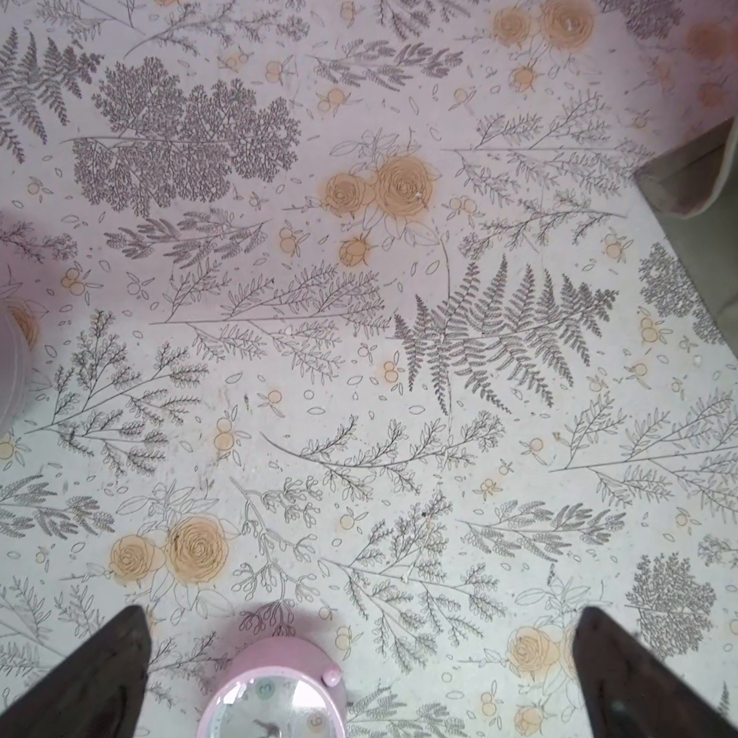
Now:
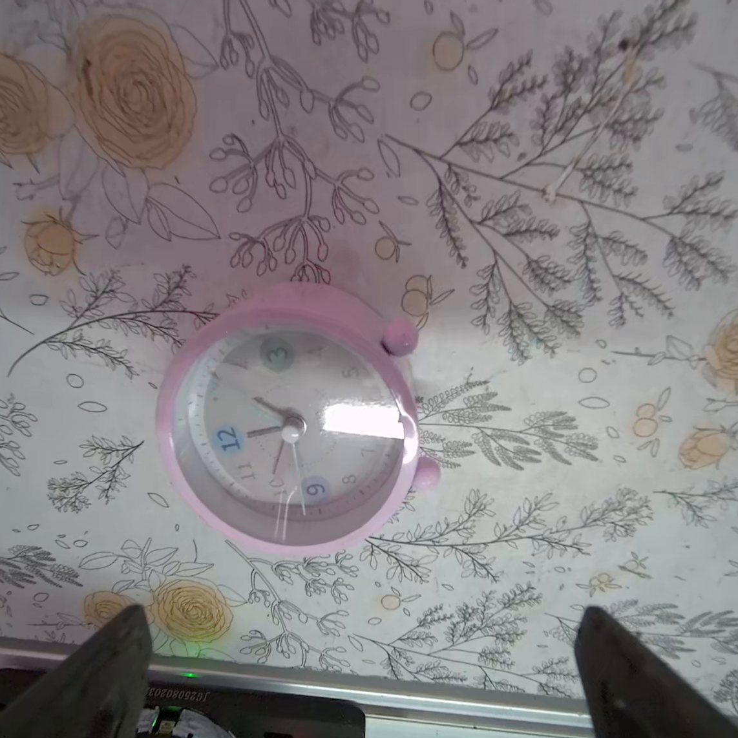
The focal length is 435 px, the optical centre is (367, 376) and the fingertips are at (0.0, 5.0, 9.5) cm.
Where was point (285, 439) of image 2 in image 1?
out of view
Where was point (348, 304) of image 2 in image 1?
[305, 649]
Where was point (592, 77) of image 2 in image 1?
[413, 528]
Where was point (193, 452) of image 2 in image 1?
out of view
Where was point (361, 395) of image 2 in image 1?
[313, 710]
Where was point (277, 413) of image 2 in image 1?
[264, 727]
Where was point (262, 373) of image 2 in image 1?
[256, 701]
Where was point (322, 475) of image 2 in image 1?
out of view
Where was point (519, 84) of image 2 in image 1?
[381, 532]
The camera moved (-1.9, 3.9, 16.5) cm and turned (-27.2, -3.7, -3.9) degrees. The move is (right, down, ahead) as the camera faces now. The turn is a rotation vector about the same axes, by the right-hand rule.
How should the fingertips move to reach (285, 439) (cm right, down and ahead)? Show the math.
In image 1: out of view, so can't triangulate
Depth ≈ 14.6 cm
Right of the camera = (x - centre x) · depth / focal length = (285 - 367) · 14.6 / 435 = -2.8 cm
Down from the camera = (y - centre y) · depth / focal length = (439 - 376) · 14.6 / 435 = 2.1 cm
Offset = (right, down, depth) - fingertips = (-2.8, 2.1, 14.6) - (0.0, 5.0, 9.5) = (-2.8, -2.9, 5.1) cm
If I closed now, would that point be between the fingertips? no
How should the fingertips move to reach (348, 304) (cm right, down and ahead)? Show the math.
In image 1: (305, 649)
Lens distortion: small, but non-square pixels can throw off triangulation
Depth ≈ 14.3 cm
Right of the camera ≈ -0.6 cm
Down from the camera ≈ -2.2 cm
Offset = (right, down, depth) - fingertips = (-0.6, -2.2, 14.3) - (0.0, 5.0, 9.5) = (-0.6, -7.2, 4.8) cm
If I closed now, would that point be between the fingertips? no
